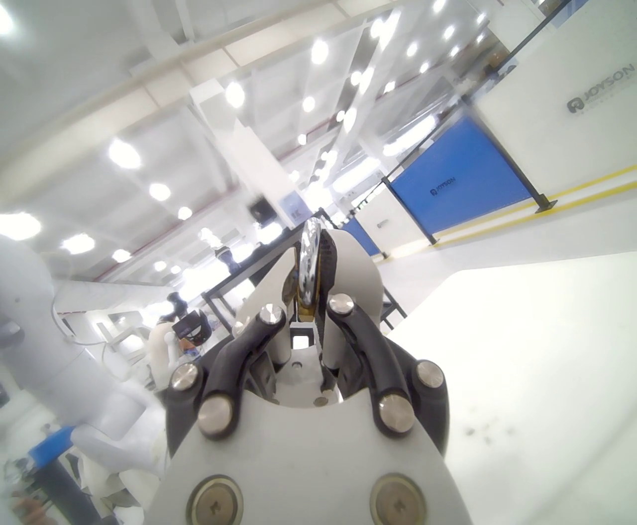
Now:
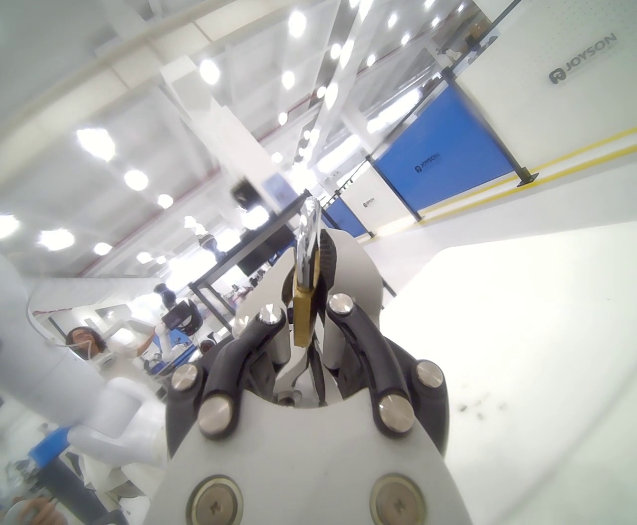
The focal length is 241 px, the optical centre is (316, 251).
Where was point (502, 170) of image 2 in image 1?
[520, 196]
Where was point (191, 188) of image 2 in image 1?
[211, 202]
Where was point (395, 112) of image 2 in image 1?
[412, 136]
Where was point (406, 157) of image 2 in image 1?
[421, 180]
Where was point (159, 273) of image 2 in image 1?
[173, 282]
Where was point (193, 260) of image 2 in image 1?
[207, 271]
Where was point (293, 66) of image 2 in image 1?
[314, 91]
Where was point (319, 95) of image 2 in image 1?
[338, 119]
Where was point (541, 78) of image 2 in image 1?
[559, 107]
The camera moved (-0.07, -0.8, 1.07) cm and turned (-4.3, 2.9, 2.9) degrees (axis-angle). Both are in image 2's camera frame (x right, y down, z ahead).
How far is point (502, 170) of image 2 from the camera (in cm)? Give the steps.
In image 1: (520, 196)
Lens distortion: too large to triangulate
Depth ~ 208.7 cm
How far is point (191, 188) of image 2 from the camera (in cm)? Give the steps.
In image 1: (211, 202)
Lens distortion: small
With the camera's turn undone = (211, 202) rotated by (4.3, -2.9, -2.9) degrees = (191, 187)
Parallax in y = 187 - 188 = -1 px, too small to triangulate
Depth ~ 439.3 cm
